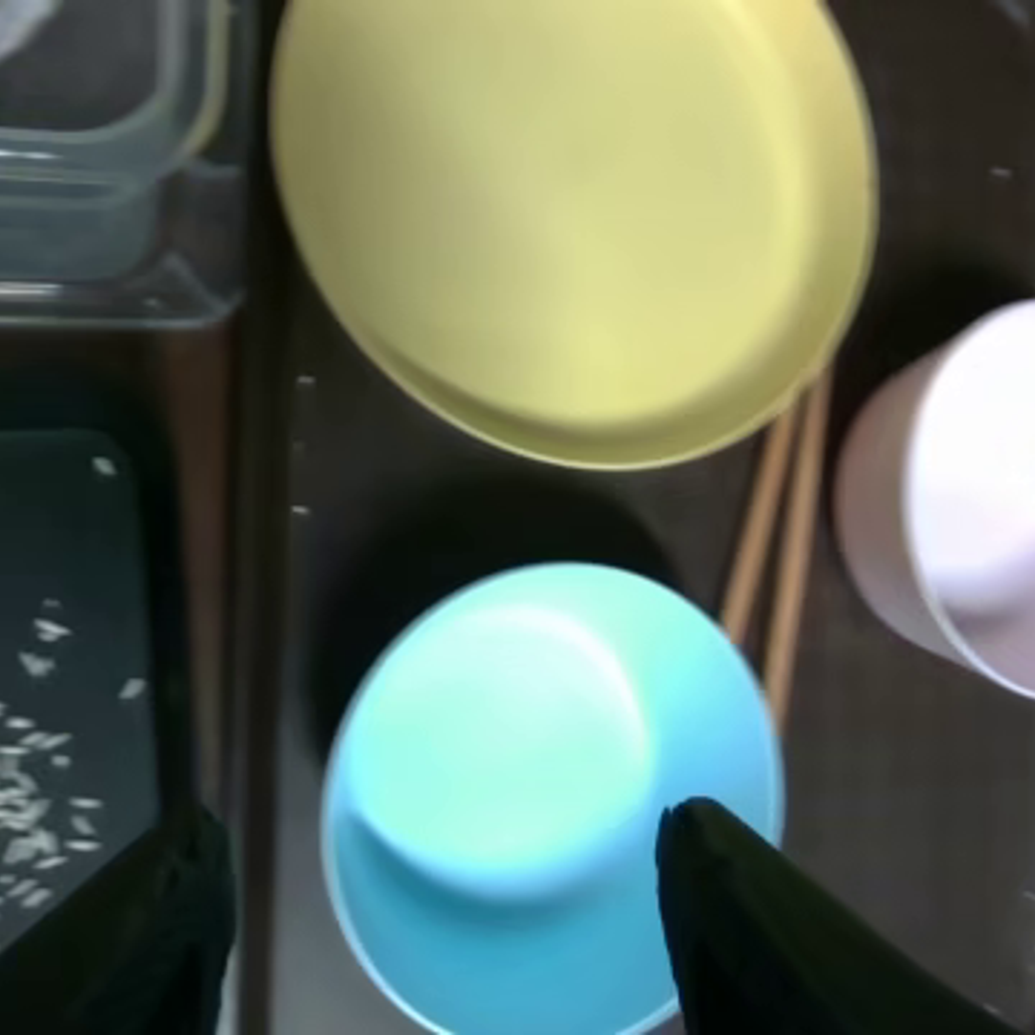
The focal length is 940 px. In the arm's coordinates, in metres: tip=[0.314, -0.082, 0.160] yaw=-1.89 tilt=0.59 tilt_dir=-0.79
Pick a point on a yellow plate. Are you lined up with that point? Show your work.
Yellow plate: pixel (582, 188)
Going straight down, the gripper lands at: (254, 679)
Offset right in the picture ~ 0.093 m
Offset up in the picture ~ 0.148 m
Picture right, in the arm's axes = (cos(yaw), sin(yaw)) = (cos(-1.89), sin(-1.89)) = (-0.314, -0.949)
Picture up, in the arm's axes = (-sin(yaw), cos(yaw)) = (0.949, -0.314)
Move = offset right * picture right + offset up * picture up = 0.093 * (-0.314, -0.949) + 0.148 * (0.949, -0.314) = (0.111, -0.135) m
Target = tip + move = (0.314, -0.082) + (0.111, -0.135) = (0.425, -0.217) m
Length of the move = sqrt(0.111**2 + (-0.135)**2) = 0.175 m
Lined up (within 0.02 m)? 0.175 >= 0.02, so no
